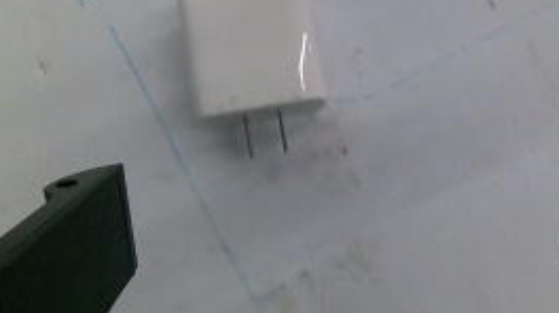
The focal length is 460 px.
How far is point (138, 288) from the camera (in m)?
0.181
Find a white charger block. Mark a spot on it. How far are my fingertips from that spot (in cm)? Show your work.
Where the fingertips would meet: at (348, 206), depth ~ 11.4 cm
White charger block: at (244, 11), depth ~ 15.9 cm
Ahead = object depth - fingertip depth = 15.9 - 11.4 = 4.5 cm
Right of the fingertips ~ -3.2 cm
Down from the fingertips ~ -6.4 cm
Distance = sqrt(ahead**2 + right**2 + down**2) = sqrt(4.5**2 + (-3.2)**2 + (-6.4)**2) = 8.5 cm
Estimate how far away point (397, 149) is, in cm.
18.5
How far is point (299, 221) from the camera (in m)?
0.183
